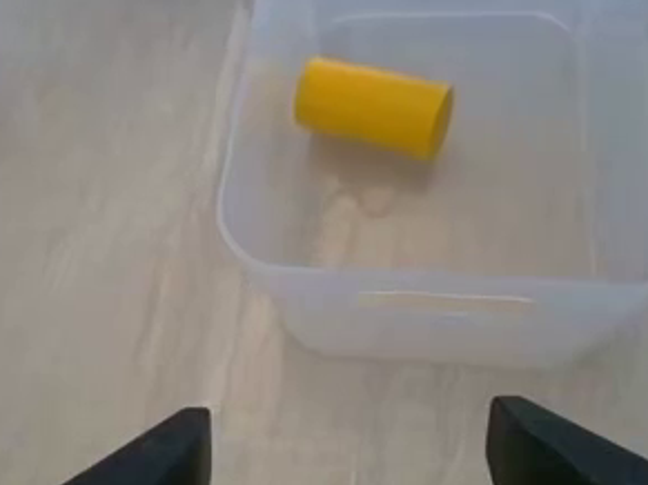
### What's the z-distance of the yellow cylinder from the camera, in centimeters? Tell me briefly.
29.1 cm or so.

### need width of the yellow cylinder
(in centimeters) Tell me briefly.
Around 3.0 cm across.

### What does the yellow cylinder measure lengthwise, in centimeters? Tell me briefly.
6.4 cm end to end.

